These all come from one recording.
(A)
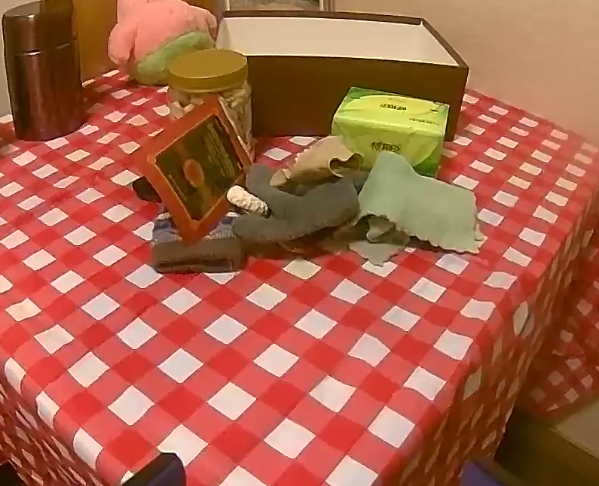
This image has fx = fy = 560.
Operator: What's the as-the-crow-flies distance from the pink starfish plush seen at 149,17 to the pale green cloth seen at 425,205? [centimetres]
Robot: 56.0cm.
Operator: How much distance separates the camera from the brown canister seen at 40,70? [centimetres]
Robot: 70.2cm.
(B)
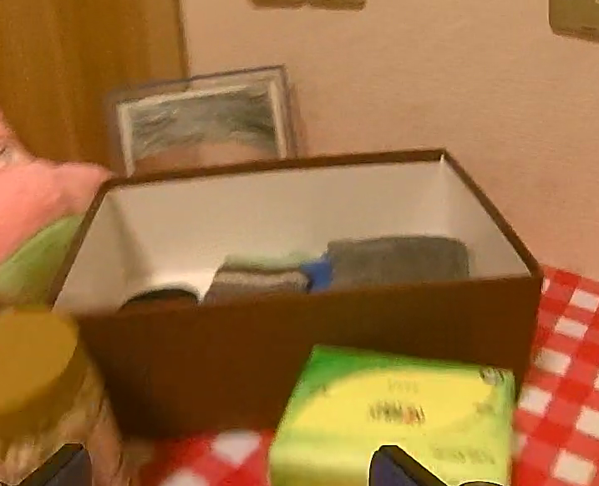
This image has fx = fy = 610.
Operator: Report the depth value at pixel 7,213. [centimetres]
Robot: 55.9cm.
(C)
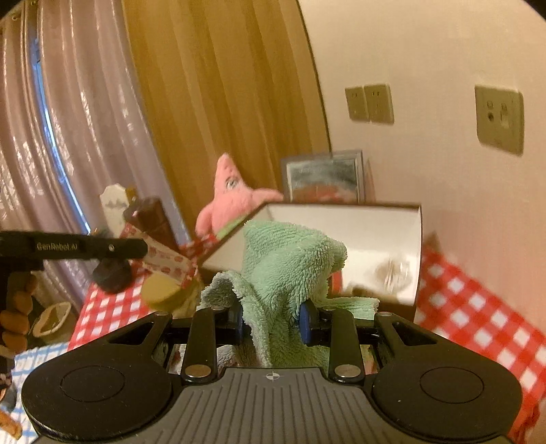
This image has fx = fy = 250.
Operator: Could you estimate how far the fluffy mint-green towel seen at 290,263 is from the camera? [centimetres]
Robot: 12.0cm.
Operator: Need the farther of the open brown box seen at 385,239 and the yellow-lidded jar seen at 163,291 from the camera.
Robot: The open brown box.
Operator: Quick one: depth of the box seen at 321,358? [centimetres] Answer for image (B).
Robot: 39.1cm.
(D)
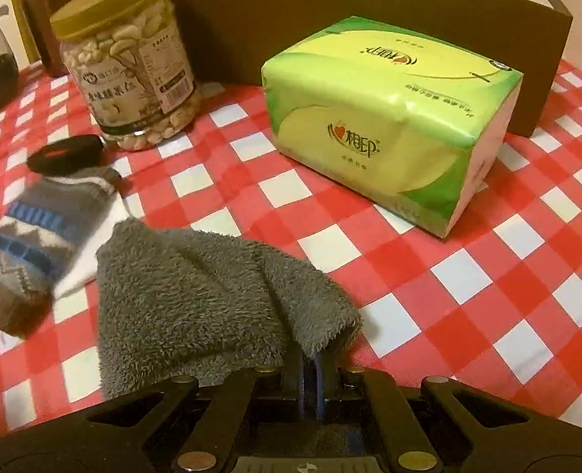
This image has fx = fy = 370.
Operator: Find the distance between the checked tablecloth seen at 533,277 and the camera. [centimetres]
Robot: 18.8cm.
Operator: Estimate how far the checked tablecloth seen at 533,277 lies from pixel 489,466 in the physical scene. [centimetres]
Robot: 17.8cm.
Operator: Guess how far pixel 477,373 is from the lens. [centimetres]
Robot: 16.0cm.
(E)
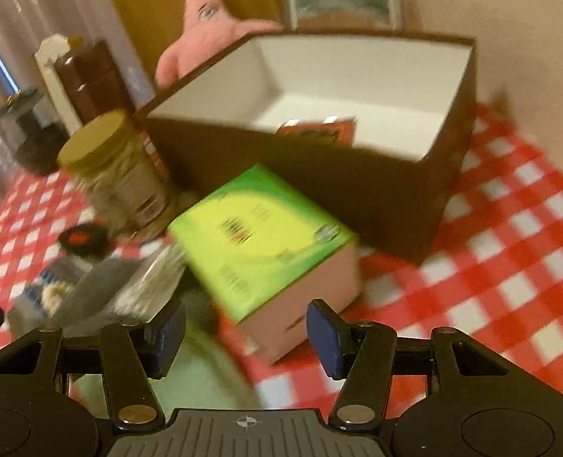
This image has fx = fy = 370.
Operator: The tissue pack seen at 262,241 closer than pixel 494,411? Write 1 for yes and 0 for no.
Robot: 0
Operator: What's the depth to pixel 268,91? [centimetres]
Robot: 58.0cm.
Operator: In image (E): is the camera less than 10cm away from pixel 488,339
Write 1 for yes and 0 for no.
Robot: 0
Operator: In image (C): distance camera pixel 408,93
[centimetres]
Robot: 37.8cm.
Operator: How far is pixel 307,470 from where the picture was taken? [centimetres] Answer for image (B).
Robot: 32.1cm.
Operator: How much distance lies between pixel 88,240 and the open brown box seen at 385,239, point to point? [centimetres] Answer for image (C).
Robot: 48.2cm.
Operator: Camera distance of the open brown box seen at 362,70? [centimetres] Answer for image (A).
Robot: 70.8cm.
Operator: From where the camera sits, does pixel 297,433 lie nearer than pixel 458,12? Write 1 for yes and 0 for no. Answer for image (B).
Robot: 1
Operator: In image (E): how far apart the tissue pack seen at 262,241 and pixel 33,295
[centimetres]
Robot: 30.9cm.
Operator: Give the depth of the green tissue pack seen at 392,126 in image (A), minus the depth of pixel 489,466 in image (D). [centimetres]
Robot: 58.9cm.
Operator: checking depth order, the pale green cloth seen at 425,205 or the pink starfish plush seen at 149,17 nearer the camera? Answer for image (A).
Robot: The pale green cloth.
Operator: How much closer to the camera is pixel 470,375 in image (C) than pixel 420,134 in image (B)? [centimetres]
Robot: 64.0cm.
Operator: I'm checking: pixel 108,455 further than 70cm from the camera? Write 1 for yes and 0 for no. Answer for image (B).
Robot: 0
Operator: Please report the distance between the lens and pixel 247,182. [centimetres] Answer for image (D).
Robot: 25.5cm.
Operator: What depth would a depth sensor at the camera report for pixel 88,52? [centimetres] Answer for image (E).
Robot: 51.3cm.
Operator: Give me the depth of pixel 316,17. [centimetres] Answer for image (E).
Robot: 57.0cm.
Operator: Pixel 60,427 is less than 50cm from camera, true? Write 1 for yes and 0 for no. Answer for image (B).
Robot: 1
